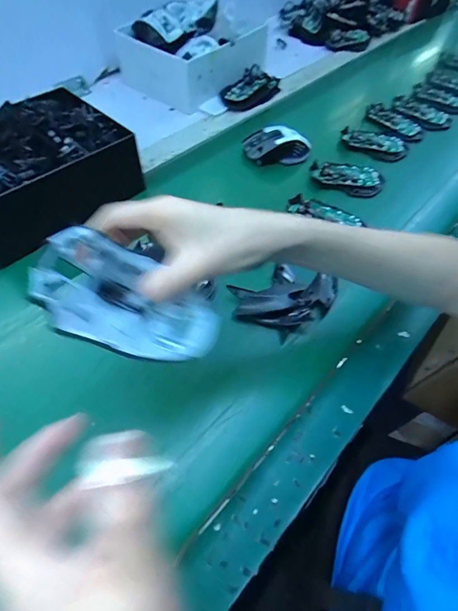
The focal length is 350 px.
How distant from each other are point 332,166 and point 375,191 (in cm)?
7.7

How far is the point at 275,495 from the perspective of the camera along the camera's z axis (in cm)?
30.8

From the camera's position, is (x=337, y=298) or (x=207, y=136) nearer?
(x=337, y=298)

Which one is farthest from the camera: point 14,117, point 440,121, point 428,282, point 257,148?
point 440,121

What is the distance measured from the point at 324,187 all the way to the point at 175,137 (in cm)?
25.9

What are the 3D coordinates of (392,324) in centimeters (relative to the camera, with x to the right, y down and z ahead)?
(19.2, 2.2, 41.0)

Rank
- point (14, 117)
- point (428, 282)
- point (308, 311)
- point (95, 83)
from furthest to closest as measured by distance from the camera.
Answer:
point (95, 83) → point (14, 117) → point (308, 311) → point (428, 282)

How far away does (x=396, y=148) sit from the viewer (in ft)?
1.978

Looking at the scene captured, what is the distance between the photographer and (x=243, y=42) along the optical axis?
0.656 meters

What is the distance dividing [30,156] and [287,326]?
1.215 feet

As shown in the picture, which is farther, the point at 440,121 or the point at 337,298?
the point at 440,121

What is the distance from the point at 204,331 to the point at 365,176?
1.427ft

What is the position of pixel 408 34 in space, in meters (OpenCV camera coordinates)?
(0.413, -0.626, 0.809)

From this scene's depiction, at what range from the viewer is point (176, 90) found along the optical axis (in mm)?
651

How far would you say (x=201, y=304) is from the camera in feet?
0.825

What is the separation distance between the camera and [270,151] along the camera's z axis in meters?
0.551

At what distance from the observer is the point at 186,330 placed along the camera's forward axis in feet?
0.814

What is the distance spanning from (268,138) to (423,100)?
355 millimetres

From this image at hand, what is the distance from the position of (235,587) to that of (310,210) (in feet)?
1.419

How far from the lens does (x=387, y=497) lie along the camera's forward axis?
0.408 metres

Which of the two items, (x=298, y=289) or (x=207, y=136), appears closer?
(x=298, y=289)

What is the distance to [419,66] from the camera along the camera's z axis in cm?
75.4

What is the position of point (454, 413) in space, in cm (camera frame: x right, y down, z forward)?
(37.9, 18.1, 58.9)
